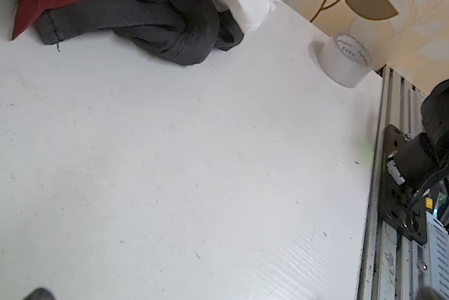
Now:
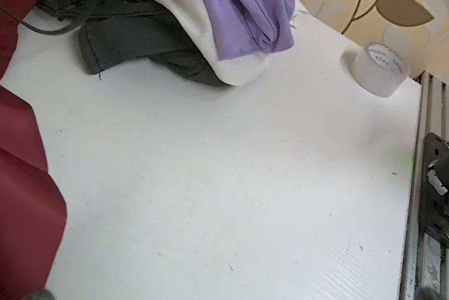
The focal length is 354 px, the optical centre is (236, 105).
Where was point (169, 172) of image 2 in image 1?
[134, 154]
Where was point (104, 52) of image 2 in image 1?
[63, 21]
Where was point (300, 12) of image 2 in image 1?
out of view
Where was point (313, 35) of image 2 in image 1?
[282, 22]
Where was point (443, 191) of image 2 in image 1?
[401, 181]
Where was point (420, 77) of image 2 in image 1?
[381, 70]
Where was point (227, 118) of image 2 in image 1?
[195, 100]
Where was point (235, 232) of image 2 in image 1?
[203, 218]
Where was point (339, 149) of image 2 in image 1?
[306, 137]
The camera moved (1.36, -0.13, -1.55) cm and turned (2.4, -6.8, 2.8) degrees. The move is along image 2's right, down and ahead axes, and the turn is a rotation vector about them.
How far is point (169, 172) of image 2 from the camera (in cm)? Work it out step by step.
Same point in image 1: (134, 154)
Lens distortion: small
Without the rotation = (134, 154) rotated by (-2.4, 6.8, -2.8) degrees = (180, 172)
Disparity in x = 180 − 169 = 11 px
Pixels from centre = 180 − 236 = -56 px
Depth = (focal length × move right − pixels from centre × move ahead) ÷ disparity = (354 × 1.36 − (-56) × (-1.55)) ÷ 11 = (481.44 − 86.8) ÷ 11 = 394.64 ÷ 11 = 35.9 cm
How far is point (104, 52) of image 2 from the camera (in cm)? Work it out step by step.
Same point in image 1: (63, 21)
Lens distortion: small, but non-square pixels can throw off triangulation
Depth by eye ≈ 41.4 cm
